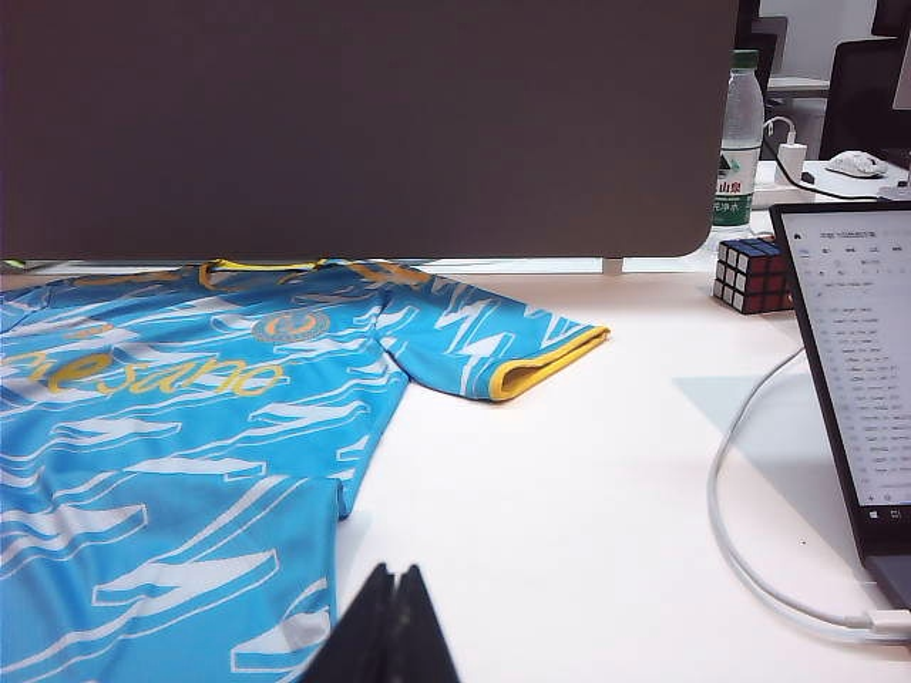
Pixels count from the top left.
(1) Test item: indicate whether the fabric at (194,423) is located left or right of the gripper.
Solution: left
(2) The laptop: nearer than 900 millimeters to the end effector's fingertips? Return a boolean.
Solution: True
(3) How far in front of the tool tip does the fabric sit along the gripper's pointing direction, ignoring sideways offset? (in millimetres) A rough figure will do. Number only.
Solution: 305
